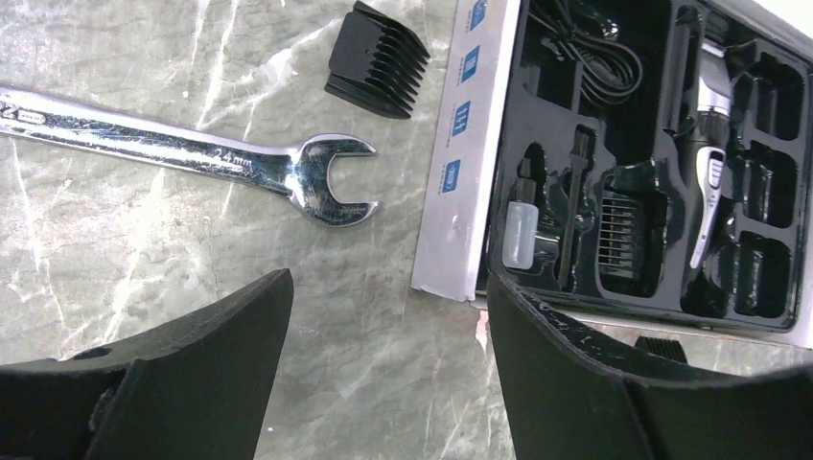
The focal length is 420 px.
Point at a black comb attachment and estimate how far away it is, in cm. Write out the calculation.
Position in the image: (380, 57)
Endpoints: (334, 45), (422, 77)
Size in the image = √((422 − 334)² + (77 − 45)²) = 94 px
True size ≈ 5.1 cm
Distance from the camera = focal length × true size ÷ size in the image = 420 × 5.1 ÷ 94 = 22.8 cm
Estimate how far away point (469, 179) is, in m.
0.190
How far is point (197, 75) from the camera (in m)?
0.192
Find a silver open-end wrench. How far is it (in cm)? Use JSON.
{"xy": [286, 170], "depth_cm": 19.8}
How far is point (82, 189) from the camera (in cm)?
17.5
